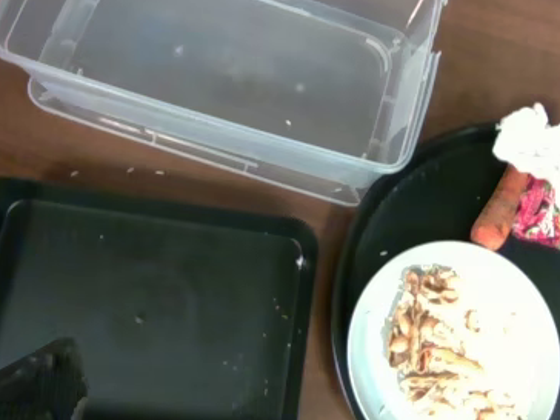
the bowl at 503,285 offset from gripper (L/R) = Right: 6.1in
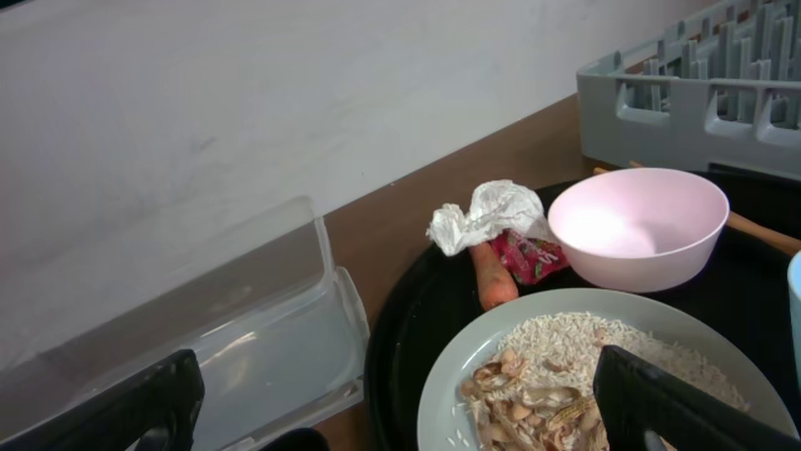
the bowl at 638,218 offset from gripper (L/R) = Right: 8.2in
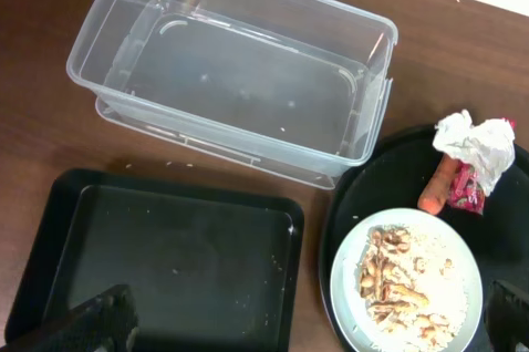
the bowl at 355,323 offset from gripper (L/R) = Right: 1.9in
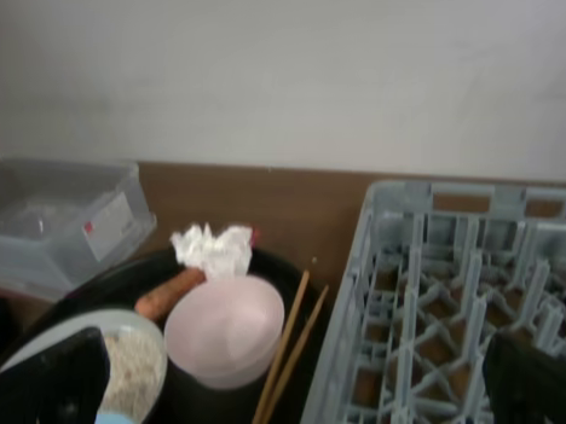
the bowl at 225,320 offset from gripper (L/R) = Left: 2.9in
